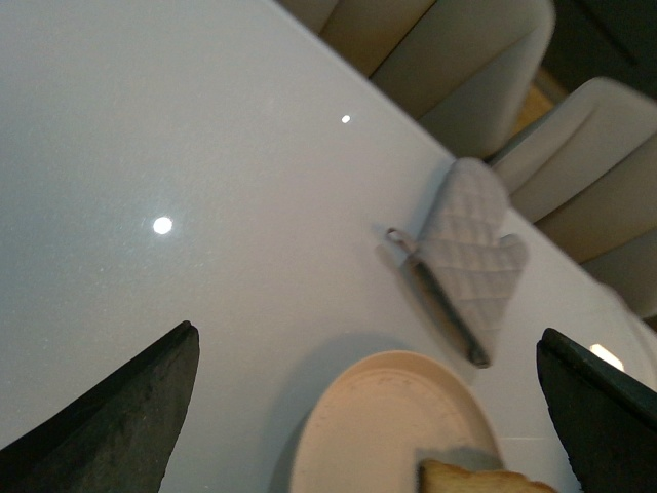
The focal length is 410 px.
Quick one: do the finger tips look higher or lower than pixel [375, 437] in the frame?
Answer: higher
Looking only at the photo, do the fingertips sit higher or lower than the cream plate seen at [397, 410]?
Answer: higher
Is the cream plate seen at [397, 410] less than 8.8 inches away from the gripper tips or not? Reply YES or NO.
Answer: NO
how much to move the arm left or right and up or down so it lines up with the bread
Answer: right 3.3 inches, then down 10.3 inches
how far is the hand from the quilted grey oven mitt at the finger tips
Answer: 15.2 inches
